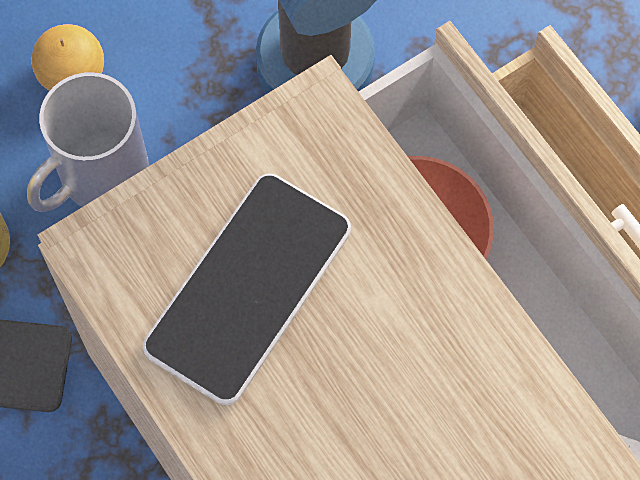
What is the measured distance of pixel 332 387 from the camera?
1072 millimetres

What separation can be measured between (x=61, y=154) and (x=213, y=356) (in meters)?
0.295

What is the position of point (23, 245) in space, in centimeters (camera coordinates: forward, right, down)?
(138.3, -24.7, 0.5)

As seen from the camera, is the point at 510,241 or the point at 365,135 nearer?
the point at 365,135

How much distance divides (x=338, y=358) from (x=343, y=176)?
0.128 m

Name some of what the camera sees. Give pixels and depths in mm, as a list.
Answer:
- phone (247, 289): 1086 mm

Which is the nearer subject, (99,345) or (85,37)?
(99,345)

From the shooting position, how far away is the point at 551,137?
4.579ft

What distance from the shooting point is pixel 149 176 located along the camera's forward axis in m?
1.122

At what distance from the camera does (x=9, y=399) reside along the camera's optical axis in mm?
1328

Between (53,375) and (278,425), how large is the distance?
331mm

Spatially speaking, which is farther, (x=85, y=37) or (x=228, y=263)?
(x=85, y=37)

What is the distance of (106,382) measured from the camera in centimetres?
134.2

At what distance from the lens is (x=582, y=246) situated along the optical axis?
3.748 ft

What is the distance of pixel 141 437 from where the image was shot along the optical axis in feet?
4.350

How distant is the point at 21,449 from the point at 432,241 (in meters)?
0.415

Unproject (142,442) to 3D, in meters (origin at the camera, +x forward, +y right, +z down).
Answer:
(1.325, -0.142, 0.162)

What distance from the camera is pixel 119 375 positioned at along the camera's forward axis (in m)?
1.124
